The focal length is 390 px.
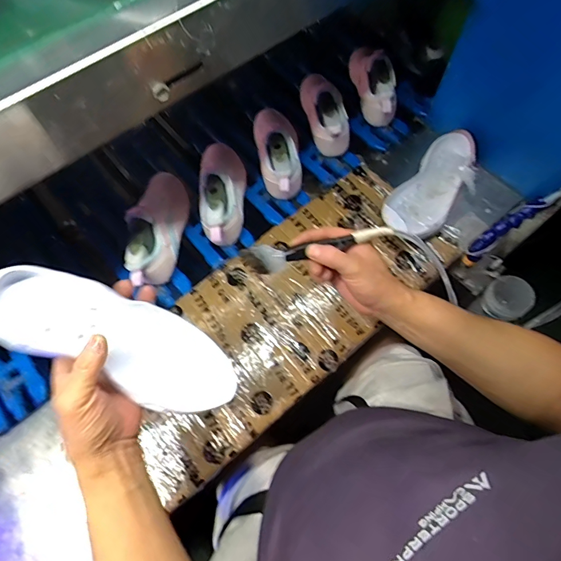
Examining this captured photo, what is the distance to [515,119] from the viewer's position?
773mm

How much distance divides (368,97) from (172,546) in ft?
2.596

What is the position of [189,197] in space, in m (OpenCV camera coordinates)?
(-0.179, -0.162, 0.763)

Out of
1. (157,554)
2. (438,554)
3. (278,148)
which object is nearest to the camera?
(438,554)

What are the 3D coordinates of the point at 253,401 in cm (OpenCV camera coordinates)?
(-4.0, 17.5, 56.6)

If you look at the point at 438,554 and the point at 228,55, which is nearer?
the point at 438,554

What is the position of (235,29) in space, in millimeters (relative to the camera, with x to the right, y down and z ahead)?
(-45, -249, 386)

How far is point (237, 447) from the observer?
0.543 m

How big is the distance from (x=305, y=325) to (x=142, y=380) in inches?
11.35

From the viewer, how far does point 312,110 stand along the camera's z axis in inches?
30.07

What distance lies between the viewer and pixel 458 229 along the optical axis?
0.675 metres

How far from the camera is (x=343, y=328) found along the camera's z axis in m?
0.609

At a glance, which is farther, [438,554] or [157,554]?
[157,554]

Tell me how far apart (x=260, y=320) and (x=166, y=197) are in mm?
287

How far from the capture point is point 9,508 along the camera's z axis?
0.519 m

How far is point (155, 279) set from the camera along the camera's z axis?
64.4 centimetres

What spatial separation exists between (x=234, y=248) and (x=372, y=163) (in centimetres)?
37.7

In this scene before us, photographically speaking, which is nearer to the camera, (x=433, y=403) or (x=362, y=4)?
(x=433, y=403)

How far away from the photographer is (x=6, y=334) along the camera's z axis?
0.340 metres

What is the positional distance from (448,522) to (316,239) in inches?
12.27

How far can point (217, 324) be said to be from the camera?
60.9cm

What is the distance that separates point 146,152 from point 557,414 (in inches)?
30.82

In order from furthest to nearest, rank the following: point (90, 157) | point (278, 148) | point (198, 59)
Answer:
point (90, 157) → point (278, 148) → point (198, 59)
